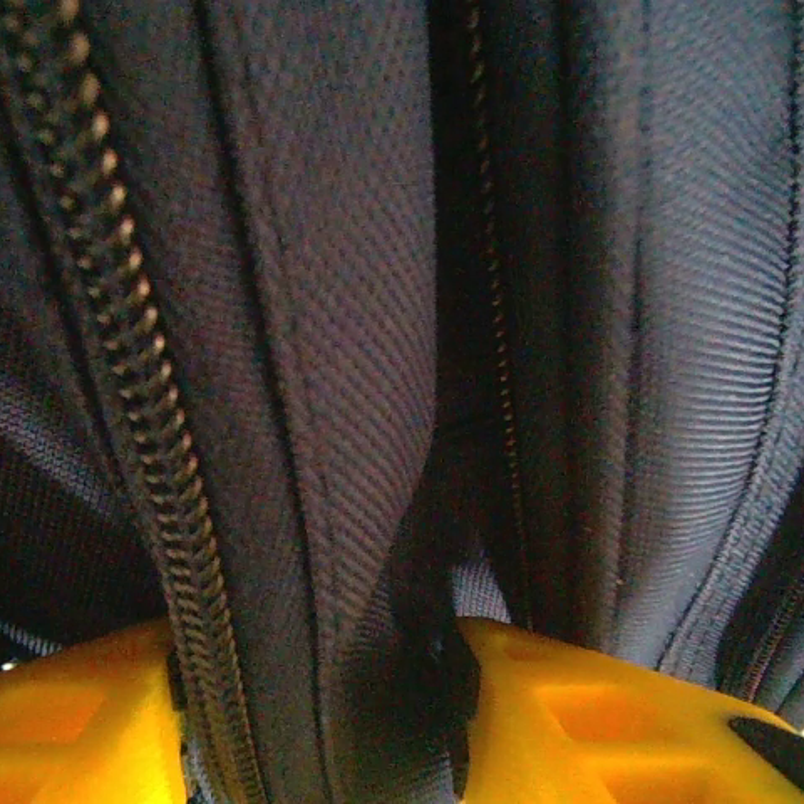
Tell me how to nudge the arm so it's aiming right at the dark zipper at 37,41. I need it in centimeters. Format: JSON Use signs: + is left and up. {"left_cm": 2.0, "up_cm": 7.5}
